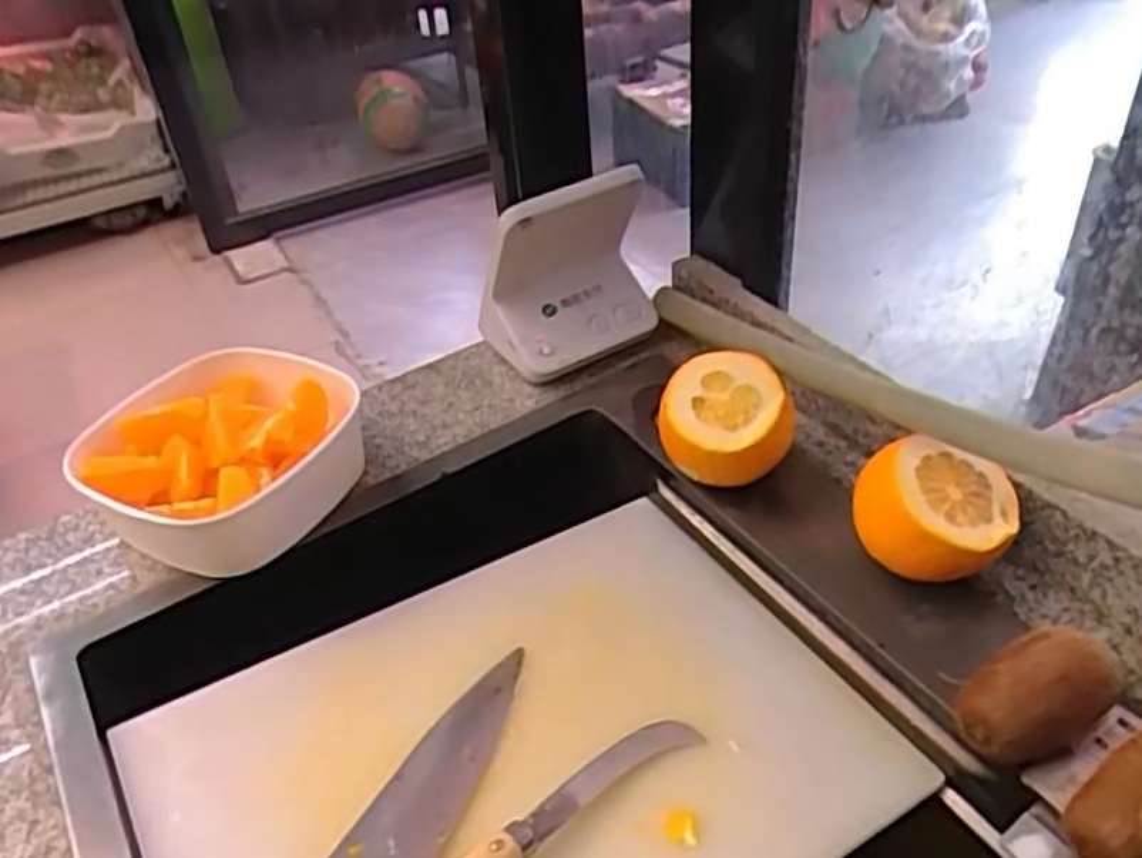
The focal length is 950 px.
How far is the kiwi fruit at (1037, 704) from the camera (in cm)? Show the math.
Edges: (974, 751), (1102, 643)
Physical span ≈ 7.9 cm
Span in the image = √((1102 - 974)² + (751 - 643)²) = 167 px
Distance = focal length × physical span / span in the image = 950 × 7.9 / 167 = 44.9 cm
